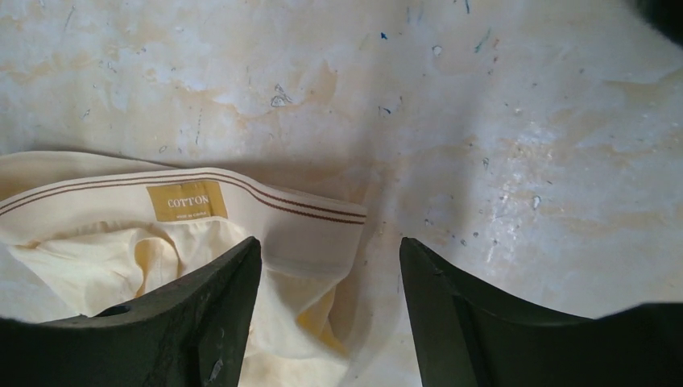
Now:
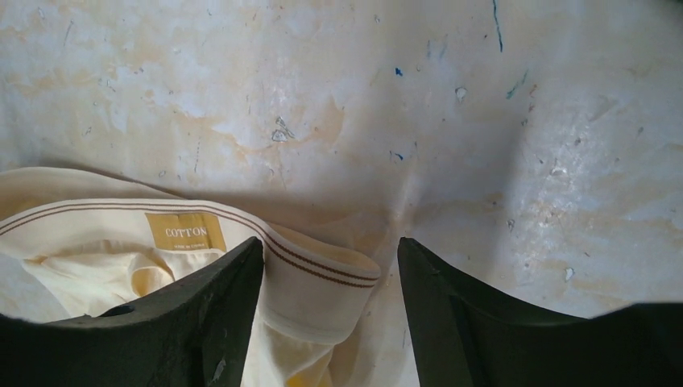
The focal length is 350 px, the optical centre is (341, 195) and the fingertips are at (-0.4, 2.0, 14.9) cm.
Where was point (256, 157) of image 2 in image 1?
[256, 124]
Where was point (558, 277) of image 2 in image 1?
[528, 206]
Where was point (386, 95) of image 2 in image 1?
[373, 57]
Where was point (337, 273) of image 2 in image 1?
[331, 213]
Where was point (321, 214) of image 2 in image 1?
[318, 171]
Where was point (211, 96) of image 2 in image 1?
[213, 70]
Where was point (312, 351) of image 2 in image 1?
[317, 286]
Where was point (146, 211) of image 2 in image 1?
[148, 184]
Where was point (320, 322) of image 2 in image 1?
[320, 259]
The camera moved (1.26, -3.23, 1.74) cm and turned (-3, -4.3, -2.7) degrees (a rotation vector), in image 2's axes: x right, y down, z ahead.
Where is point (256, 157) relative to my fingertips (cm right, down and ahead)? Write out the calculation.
Match in image 1: (256, 124)
Lens distortion: small
Corrected for the turn = (256, 124) rotated by (3, 4.3, 2.7) degrees = (286, 103)
Disparity in y = 103 − 157 = -54 px
Pixels from centre = 103 − 195 = -92 px
Depth = (focal length × move down − pixels from centre × move ahead) ÷ disparity = (350 × (-3.23) − (-92) × 1.74) ÷ (-54) = (-1130.5 − (-160.08)) ÷ (-54) = -970.42 ÷ (-54) = 18.0 cm
Right of the camera = (x − centre x) × depth ÷ focal length = (256 − 341) × 18.0 ÷ 350 = -4.4 cm
Down from the camera = (y − centre y) × depth ÷ focal length = (157 − 195) × 18.0 ÷ 350 = -2.0 cm
Offset = (right, down, depth) − fingertips = (-4.4, -2.0, 18.0) − (-0.4, 2.0, 14.9) = (-4.0, -4.0, 3.1) cm
Would closing now pinch that exact spot? no
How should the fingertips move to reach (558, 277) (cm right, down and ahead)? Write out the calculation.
Match in image 1: (528, 206)
Lens distortion: small
Corrected for the turn = (528, 206) rotated by (3, 4.3, 2.7) degrees = (563, 198)
Disparity in y = 198 − 277 = -79 px
Pixels from centre = 198 − 195 = 3 px
Depth = (focal length × move down − pixels from centre × move ahead) ÷ disparity = (350 × (-3.23) − 3 × 1.74) ÷ (-79) = (-1130.5 − 5.22) ÷ (-79) = -1135.72 ÷ (-79) = 14.4 cm
Right of the camera = (x − centre x) × depth ÷ focal length = (558 − 341) × 14.4 ÷ 350 = 8.9 cm
Down from the camera = (y − centre y) × depth ÷ focal length = (277 − 195) × 14.4 ÷ 350 = 3.4 cm
Offset = (right, down, depth) − fingertips = (8.9, 3.4, 14.4) − (-0.4, 2.0, 14.9) = (9.3, 1.4, -0.5) cm
Would closing now pinch that exact spot? no
